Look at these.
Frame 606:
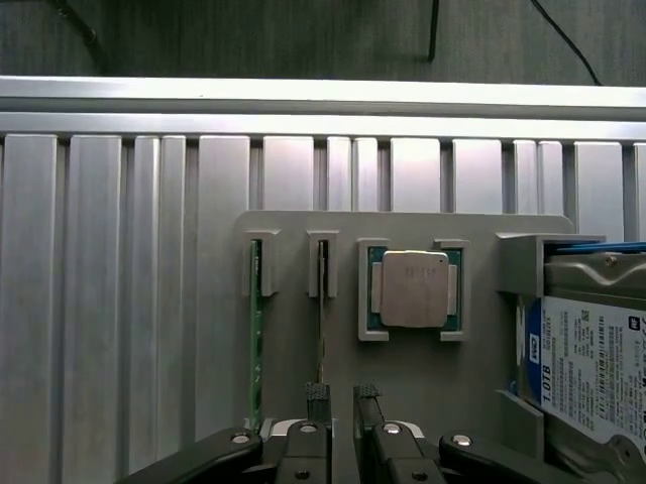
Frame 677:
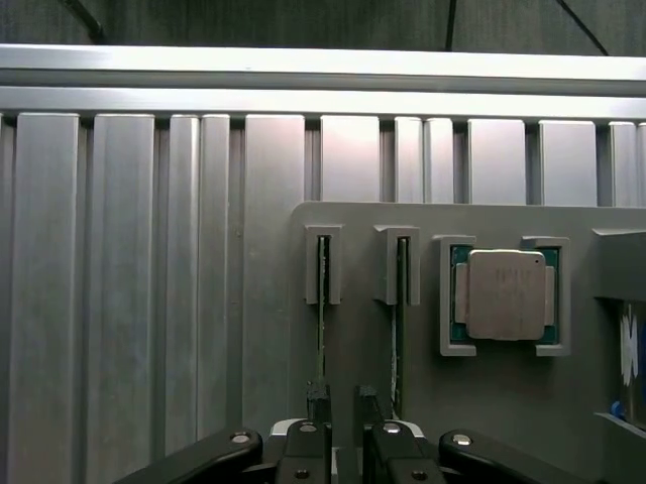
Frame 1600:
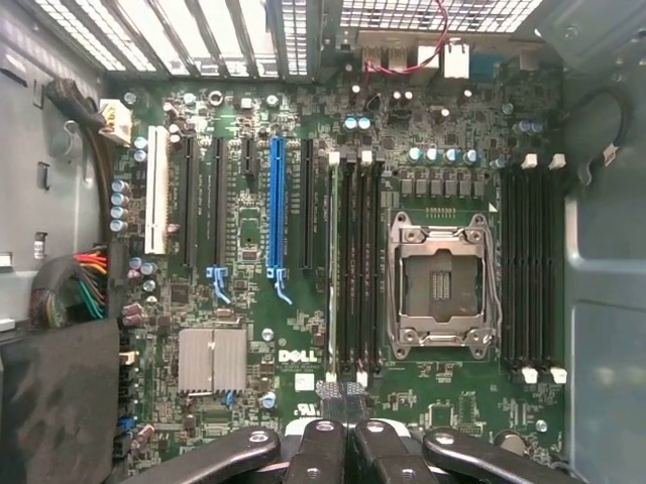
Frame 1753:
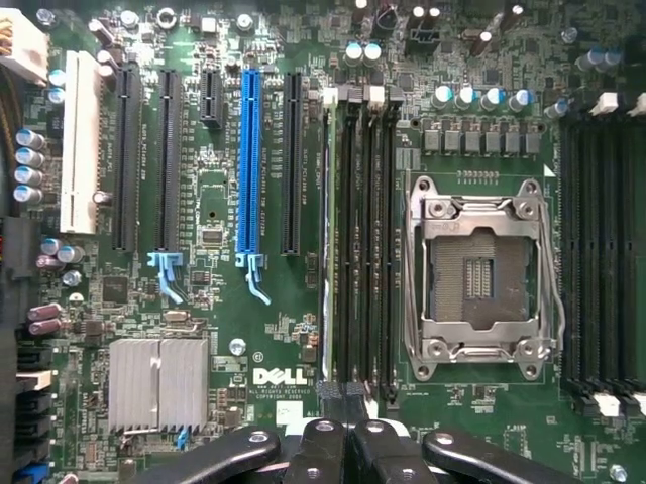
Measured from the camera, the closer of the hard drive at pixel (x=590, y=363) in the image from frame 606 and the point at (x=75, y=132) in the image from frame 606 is the hard drive at pixel (x=590, y=363) in the image from frame 606.
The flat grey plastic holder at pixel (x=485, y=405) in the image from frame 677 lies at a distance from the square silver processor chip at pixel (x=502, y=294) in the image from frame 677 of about 59mm.
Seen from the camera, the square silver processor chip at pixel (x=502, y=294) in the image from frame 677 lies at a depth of 189mm.
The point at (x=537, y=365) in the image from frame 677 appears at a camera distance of 203mm.
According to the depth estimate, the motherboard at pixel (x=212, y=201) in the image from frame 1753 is 200mm from the camera.
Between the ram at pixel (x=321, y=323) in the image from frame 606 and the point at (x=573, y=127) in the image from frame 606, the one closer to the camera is the ram at pixel (x=321, y=323) in the image from frame 606.
